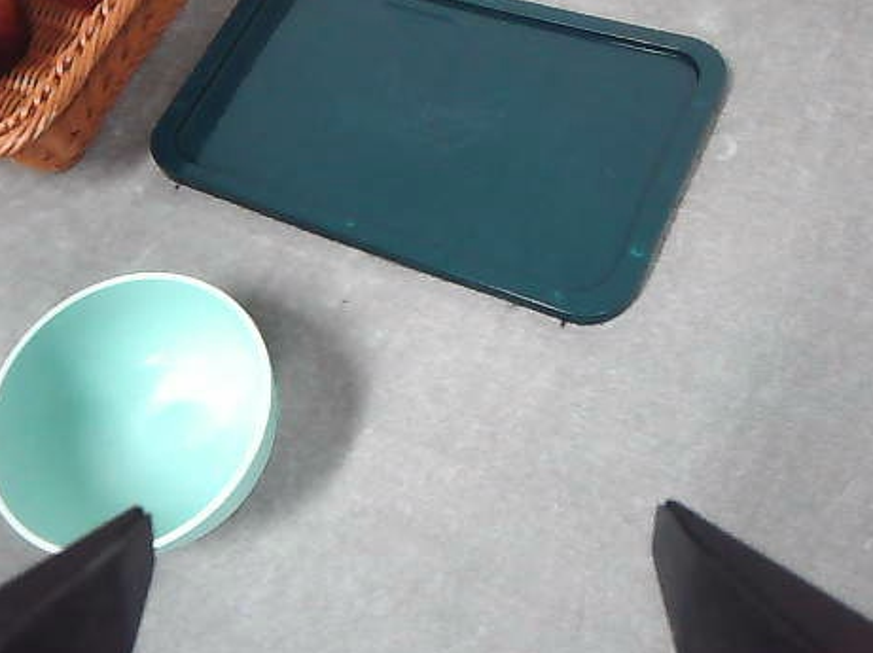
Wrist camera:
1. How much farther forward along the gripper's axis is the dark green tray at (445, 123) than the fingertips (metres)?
~0.340 m
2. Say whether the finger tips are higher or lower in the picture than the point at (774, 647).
higher
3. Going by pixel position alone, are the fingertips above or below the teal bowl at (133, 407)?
below
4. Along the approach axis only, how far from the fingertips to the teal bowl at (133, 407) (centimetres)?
~25.5 cm
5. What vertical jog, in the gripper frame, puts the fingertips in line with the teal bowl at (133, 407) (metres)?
down: 0.108 m
